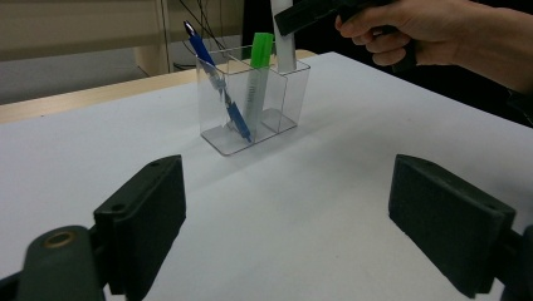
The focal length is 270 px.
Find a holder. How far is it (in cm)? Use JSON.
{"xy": [265, 92], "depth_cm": 30.0}
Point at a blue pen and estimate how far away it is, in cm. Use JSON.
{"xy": [195, 39], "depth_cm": 27.7}
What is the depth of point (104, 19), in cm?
139.2
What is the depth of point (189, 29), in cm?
27.4
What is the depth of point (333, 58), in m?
0.643
